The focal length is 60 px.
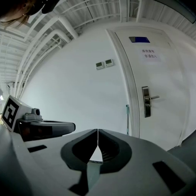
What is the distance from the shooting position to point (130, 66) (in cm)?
54.5

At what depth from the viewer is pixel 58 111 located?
85.7cm

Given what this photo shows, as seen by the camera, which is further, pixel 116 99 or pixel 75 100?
pixel 75 100

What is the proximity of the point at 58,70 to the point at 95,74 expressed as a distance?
700 mm

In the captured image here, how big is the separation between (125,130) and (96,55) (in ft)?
3.188

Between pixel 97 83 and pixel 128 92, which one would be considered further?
pixel 97 83

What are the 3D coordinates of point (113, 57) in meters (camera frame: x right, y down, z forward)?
(0.185, -0.478, 0.590)

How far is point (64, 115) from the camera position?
816 millimetres

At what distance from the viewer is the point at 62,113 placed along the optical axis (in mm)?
828

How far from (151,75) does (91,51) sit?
2.641 ft

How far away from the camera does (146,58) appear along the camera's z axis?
19.15 inches

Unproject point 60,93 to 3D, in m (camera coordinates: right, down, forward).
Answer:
(-0.587, -0.076, 0.824)

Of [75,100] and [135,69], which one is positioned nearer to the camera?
[135,69]

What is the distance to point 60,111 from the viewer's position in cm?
84.0

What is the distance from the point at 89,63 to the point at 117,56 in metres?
0.346

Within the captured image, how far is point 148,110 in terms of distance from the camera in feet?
1.670

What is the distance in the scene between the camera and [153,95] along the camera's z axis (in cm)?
49.3
